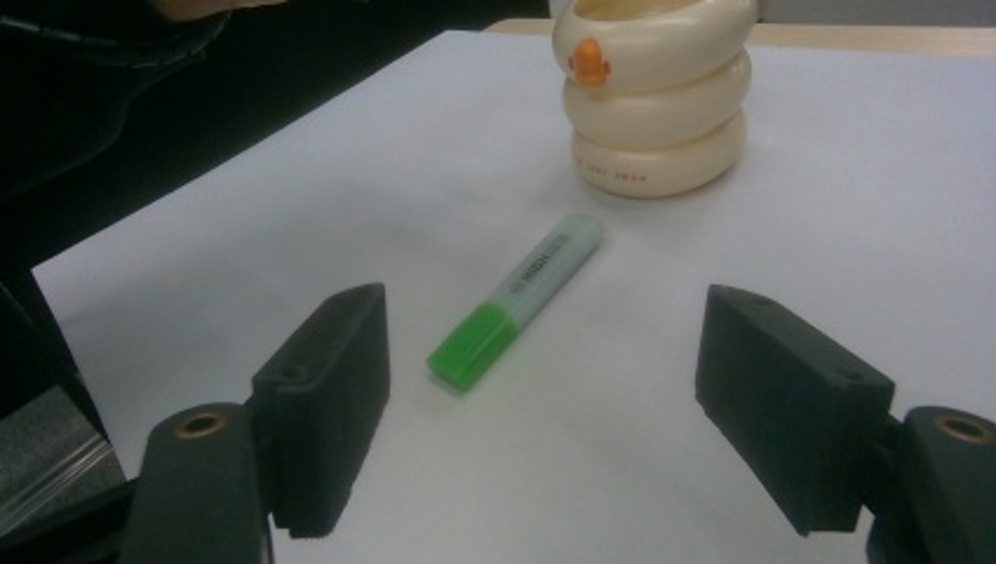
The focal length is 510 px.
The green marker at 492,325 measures 0.9 in across.
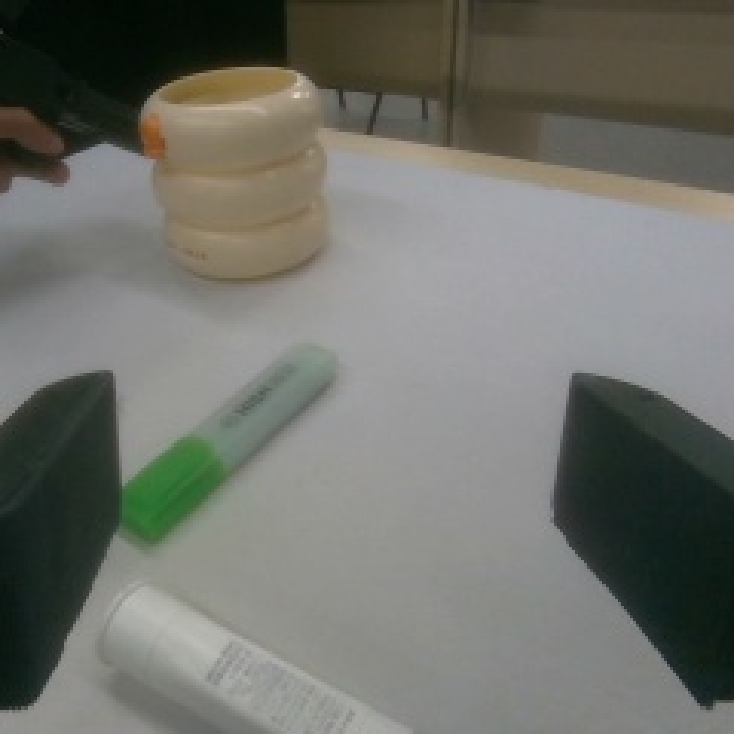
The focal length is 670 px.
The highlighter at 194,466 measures 0.9 in across.
